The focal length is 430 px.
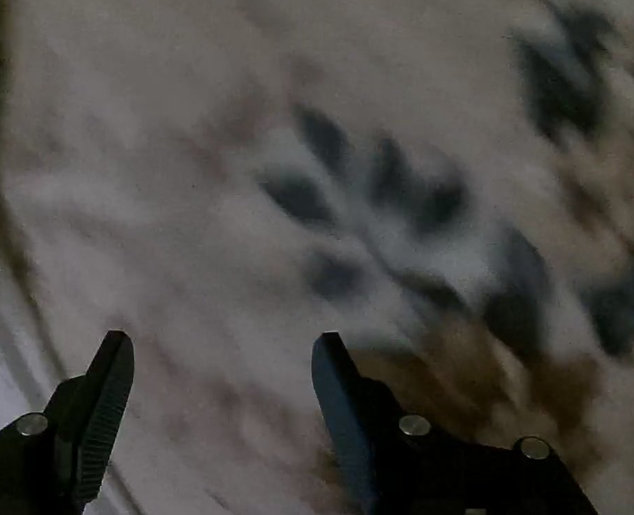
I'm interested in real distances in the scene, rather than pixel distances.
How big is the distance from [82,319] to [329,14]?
8.04 inches

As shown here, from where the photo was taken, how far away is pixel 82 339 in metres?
0.219

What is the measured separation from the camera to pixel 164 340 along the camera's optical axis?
0.677 feet

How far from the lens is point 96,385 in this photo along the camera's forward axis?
0.285 feet

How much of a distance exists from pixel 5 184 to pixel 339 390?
230 millimetres

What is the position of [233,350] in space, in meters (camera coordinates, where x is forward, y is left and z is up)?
(0.199, 0.039, -0.045)

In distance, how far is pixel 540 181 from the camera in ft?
0.489

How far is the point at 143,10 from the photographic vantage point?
156mm

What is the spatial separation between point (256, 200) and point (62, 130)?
0.117 metres

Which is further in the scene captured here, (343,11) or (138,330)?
(138,330)

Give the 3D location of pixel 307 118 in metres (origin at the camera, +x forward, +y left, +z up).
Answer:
(0.160, 0.003, 0.054)

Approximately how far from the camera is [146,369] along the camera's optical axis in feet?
0.702

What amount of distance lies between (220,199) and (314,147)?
0.155 ft

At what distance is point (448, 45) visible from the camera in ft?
0.459

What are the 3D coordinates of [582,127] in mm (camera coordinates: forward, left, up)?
(138, -107, 47)

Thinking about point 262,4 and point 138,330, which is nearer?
point 262,4

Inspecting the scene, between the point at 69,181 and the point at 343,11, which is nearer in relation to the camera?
the point at 343,11

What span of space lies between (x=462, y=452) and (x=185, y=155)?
0.514ft

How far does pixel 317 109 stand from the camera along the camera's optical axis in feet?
0.518

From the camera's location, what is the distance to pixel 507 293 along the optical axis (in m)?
0.166

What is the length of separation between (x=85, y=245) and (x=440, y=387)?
0.637ft
